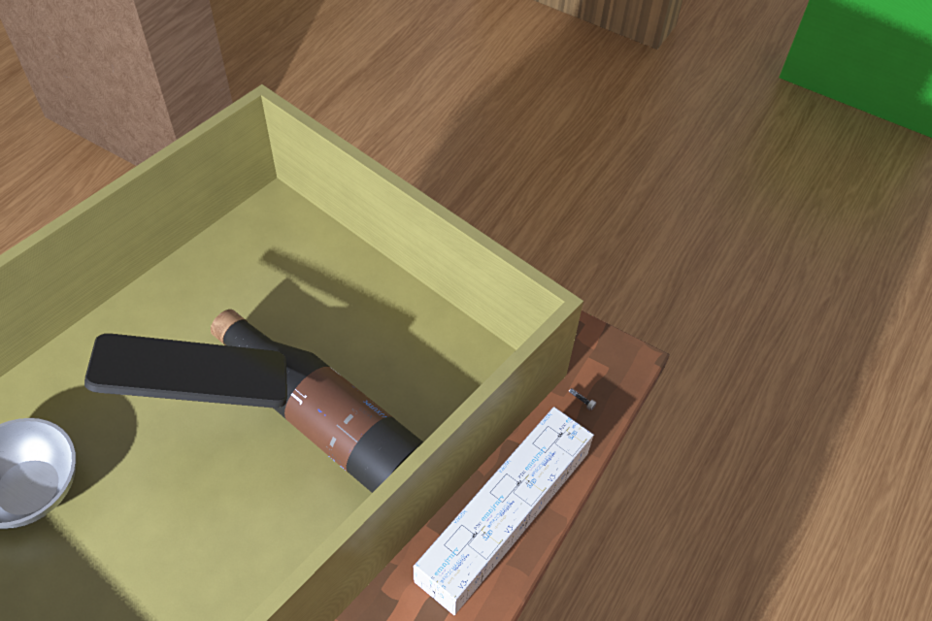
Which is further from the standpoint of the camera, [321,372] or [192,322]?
[192,322]

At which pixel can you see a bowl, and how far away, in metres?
(33, 470), 0.792 metres

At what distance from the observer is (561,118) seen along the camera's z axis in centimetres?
231.5

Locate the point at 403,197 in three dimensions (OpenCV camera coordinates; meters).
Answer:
(-0.058, -0.104, 0.847)

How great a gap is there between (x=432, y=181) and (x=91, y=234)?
1383 millimetres

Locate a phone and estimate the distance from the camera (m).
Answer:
(186,371), 0.741 m

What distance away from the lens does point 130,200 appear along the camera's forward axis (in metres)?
0.852

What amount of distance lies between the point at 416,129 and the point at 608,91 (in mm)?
516

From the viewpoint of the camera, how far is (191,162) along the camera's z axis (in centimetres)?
88.7

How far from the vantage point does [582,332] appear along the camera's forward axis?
902 millimetres

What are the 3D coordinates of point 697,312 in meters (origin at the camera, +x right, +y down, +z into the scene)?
(0.497, 0.005, 1.977)

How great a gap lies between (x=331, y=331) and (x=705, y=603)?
1.032 metres

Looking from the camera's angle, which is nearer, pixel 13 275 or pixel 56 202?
pixel 13 275

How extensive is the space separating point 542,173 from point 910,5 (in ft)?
3.018

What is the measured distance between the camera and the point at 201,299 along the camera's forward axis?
90.7cm

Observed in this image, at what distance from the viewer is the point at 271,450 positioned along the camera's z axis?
814 millimetres

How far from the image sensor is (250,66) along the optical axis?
2.393m

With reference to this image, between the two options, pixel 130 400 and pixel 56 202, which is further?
pixel 56 202

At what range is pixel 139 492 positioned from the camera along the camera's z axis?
78.8 cm
